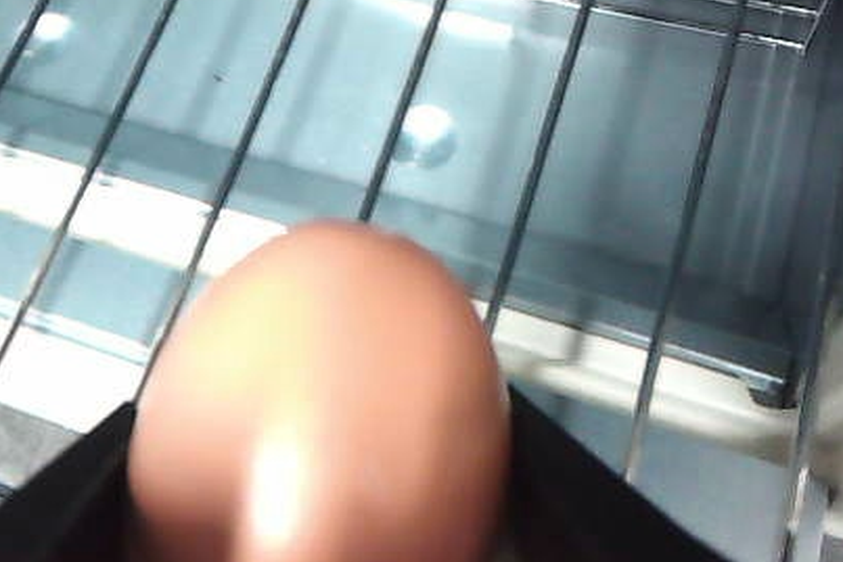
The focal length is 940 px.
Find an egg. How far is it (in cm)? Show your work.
Position in the image: (323, 439)
Endpoints: (128, 461), (507, 461)
Apparent size = 507 − 128 = 379 px
True size ≈ 3.9 cm
Distance from the camera = focal length × true size / apparent size = 940 × 3.9 / 379 = 9.7 cm
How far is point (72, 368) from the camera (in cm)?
20.1
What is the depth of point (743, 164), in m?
0.20
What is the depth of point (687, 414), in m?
0.16
